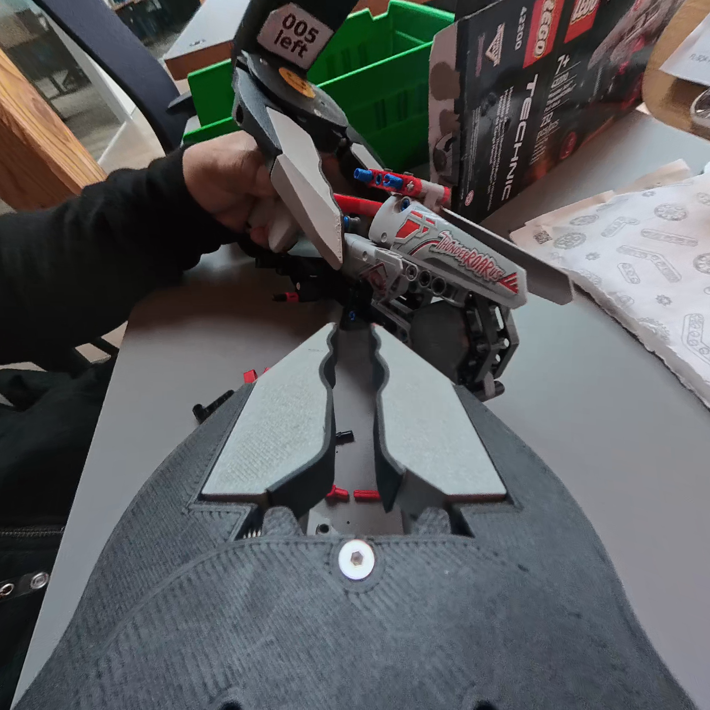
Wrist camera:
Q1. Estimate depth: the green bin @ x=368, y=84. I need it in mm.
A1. It's roughly 266 mm from the lens.

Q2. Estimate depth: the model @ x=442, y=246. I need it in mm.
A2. It's roughly 129 mm from the lens.

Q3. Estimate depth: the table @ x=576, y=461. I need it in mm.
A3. It's roughly 161 mm from the lens.

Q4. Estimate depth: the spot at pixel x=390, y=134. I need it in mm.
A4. It's roughly 309 mm from the lens.

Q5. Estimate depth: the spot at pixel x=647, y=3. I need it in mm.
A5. It's roughly 228 mm from the lens.

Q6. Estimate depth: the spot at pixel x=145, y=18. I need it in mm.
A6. It's roughly 4332 mm from the lens.

